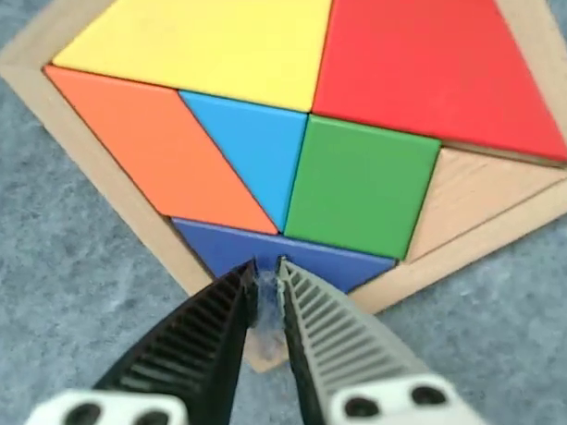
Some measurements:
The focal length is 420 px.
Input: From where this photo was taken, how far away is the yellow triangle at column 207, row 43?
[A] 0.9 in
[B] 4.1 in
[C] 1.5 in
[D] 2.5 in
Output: [B]
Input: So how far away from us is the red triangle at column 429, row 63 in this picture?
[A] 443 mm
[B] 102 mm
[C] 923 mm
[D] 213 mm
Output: [B]
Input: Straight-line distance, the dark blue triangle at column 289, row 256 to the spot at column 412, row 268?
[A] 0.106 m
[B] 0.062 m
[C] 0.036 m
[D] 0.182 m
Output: [C]
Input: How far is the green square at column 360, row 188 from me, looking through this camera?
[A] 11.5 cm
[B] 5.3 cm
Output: [A]
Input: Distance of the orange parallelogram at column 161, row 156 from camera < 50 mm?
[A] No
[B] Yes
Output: [A]
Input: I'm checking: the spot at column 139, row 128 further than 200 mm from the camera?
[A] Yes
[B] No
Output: [B]
